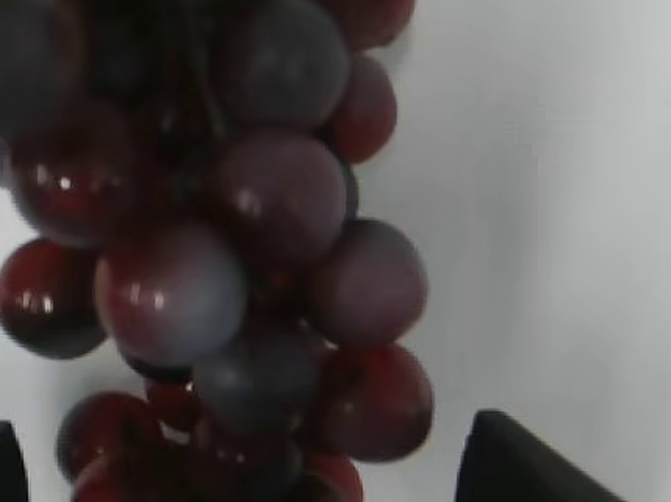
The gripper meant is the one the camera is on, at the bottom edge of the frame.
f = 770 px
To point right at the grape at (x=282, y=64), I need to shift 0cm to the right and 6cm up.
